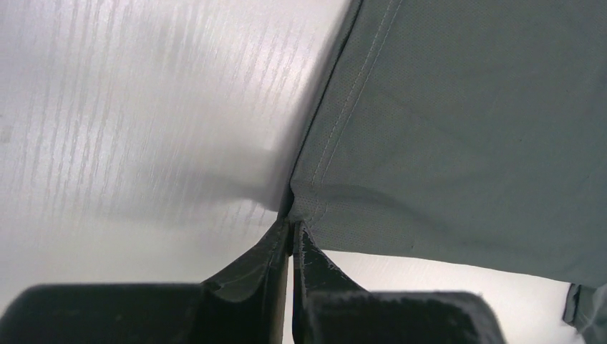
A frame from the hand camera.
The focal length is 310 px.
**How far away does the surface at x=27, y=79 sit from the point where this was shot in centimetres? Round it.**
11

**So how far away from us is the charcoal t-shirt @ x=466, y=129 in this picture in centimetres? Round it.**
20

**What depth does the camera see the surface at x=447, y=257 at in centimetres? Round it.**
24

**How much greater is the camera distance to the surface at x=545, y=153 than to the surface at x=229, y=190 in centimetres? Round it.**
8

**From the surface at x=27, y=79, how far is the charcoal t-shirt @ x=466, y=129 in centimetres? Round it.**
23

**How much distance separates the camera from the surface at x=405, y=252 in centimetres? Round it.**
22

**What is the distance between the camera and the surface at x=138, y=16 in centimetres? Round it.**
12

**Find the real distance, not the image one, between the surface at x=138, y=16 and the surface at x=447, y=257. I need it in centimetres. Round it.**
25

